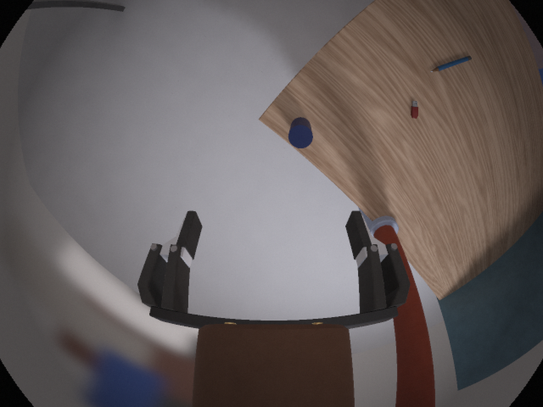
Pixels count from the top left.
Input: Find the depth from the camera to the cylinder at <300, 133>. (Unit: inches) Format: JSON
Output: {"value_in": 11.6}
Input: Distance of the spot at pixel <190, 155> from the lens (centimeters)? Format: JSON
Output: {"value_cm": 115.2}
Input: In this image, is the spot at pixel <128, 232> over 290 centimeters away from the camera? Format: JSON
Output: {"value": false}
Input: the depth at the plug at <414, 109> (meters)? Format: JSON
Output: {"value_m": 0.285}
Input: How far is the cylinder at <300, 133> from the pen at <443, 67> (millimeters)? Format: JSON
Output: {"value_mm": 353}
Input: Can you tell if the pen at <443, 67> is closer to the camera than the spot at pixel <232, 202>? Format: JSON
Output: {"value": true}
